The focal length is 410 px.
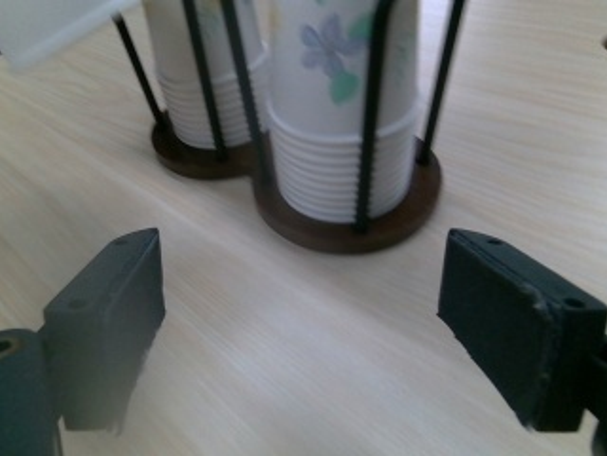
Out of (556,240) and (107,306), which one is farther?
(556,240)

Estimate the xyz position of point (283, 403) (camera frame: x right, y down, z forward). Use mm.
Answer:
(-8, 71, 166)

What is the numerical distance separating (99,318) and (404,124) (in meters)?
0.156

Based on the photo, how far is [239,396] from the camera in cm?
16.9

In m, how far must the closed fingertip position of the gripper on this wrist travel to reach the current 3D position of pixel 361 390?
0.085

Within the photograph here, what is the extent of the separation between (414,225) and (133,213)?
0.533 feet

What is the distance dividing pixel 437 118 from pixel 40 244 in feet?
0.774

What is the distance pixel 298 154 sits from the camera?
0.624 ft

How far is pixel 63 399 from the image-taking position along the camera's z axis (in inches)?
2.59

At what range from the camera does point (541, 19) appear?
0.376m

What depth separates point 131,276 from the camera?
0.248ft

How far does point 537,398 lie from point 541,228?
0.560 ft

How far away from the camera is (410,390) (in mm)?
168

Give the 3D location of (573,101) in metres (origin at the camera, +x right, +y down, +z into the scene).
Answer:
(0.179, -0.084, 0.290)

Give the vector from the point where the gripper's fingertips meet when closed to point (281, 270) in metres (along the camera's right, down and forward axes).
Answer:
(-0.010, 0.015, 0.097)

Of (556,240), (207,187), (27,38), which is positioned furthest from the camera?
(207,187)

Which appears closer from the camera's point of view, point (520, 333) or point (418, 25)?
point (520, 333)

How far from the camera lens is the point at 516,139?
0.267 meters

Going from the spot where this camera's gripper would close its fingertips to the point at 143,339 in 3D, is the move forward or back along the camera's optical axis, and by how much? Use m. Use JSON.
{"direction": "back", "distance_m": 0.031}

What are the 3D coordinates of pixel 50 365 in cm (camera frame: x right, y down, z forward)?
(-4.1, 2.2, 6.3)

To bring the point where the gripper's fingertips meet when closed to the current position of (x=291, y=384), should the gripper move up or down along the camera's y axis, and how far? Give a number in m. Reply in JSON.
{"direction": "down", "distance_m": 0.059}

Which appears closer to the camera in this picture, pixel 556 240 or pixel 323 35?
pixel 323 35

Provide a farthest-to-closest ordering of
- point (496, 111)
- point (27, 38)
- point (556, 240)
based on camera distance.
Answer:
point (496, 111)
point (556, 240)
point (27, 38)

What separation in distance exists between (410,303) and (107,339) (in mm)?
153

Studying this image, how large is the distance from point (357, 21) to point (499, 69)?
0.738 ft

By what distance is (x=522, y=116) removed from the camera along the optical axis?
283 mm

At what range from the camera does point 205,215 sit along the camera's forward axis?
0.786ft
